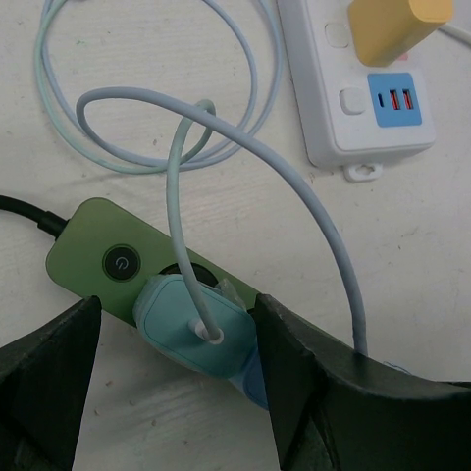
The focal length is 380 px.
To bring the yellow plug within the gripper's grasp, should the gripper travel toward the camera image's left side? No
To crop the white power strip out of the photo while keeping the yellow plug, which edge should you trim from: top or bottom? Bottom
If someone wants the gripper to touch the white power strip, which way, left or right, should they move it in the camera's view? Right
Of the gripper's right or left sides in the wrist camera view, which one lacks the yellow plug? Left
